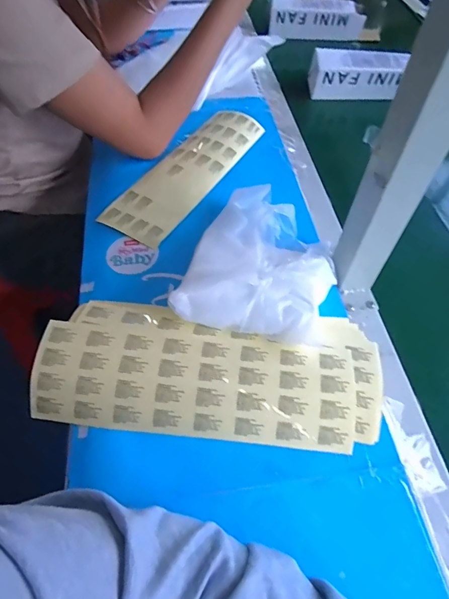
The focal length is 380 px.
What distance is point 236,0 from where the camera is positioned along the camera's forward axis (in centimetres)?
49.6

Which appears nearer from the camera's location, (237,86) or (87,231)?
(87,231)

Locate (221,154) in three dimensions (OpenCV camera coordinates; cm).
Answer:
(-0.4, -21.6, 57.5)

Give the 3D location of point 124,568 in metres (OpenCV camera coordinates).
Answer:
(-0.054, 0.145, 0.207)

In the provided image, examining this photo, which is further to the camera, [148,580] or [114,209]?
[114,209]

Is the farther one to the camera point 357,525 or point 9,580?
point 357,525

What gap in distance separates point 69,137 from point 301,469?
0.573 meters

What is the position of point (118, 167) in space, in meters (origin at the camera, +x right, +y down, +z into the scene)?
(-0.155, -0.192, 0.558)

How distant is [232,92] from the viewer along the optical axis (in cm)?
69.3

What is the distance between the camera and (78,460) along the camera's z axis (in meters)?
0.344

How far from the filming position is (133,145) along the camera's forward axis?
21.63 inches

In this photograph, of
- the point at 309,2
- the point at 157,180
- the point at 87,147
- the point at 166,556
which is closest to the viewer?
the point at 166,556

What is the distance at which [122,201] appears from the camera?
526mm

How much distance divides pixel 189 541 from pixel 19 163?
557mm

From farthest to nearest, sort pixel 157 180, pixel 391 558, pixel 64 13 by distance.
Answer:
pixel 157 180
pixel 64 13
pixel 391 558

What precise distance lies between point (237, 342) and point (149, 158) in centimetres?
34.0

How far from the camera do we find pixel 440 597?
0.939 feet

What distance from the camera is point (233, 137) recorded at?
0.597m

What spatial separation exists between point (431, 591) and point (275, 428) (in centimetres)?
16.1

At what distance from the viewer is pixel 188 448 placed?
34.7cm

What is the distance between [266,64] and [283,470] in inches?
29.29

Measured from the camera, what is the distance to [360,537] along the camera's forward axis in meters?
0.311

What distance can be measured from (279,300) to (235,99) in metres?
0.475
